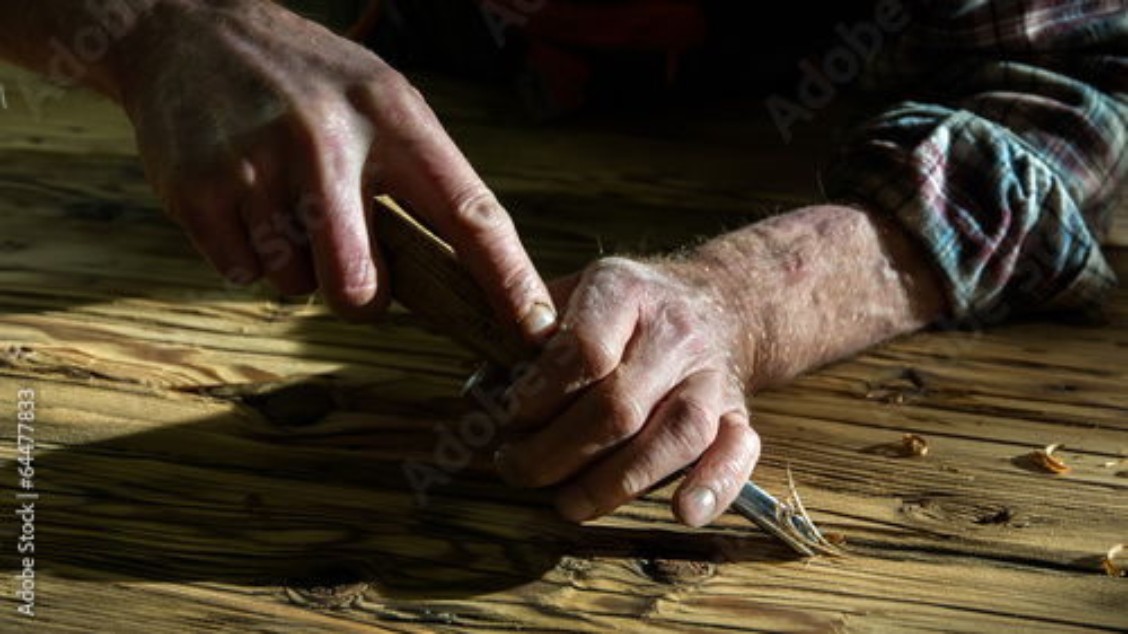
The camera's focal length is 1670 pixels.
Question: Please give distance of the chisel at (481, 337) from the spot at pixel (804, 389). Report lengths in cm. Roughly is fine.
Answer: 18

Question: The spot at pixel (93, 540) and the spot at pixel (172, 269): distance (cm)? Roughly is fine.
Answer: 23

Question: What's the depth to the chisel at (481, 337) (cm)? Roughly is fine.
Answer: 66

Question: In terms of distance to the camera, which is greater: the spot at pixel (93, 540) or the spot at pixel (804, 389)?
Answer: spot at pixel (804, 389)

Question: Could you estimate how far the spot at pixel (172, 269) is from the camera (cm)? Roughly is fine.
Answer: 85

Question: Tell me the distance between the camera and the spot at pixel (876, 138). Report lengths in cm. Roughly is fine.
Answer: 82

